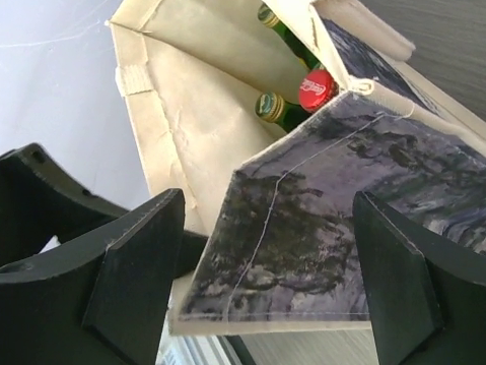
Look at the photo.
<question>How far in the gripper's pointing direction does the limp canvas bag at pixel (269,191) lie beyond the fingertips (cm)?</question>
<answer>2.1 cm</answer>
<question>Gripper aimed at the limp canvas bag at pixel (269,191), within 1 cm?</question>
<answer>no</answer>
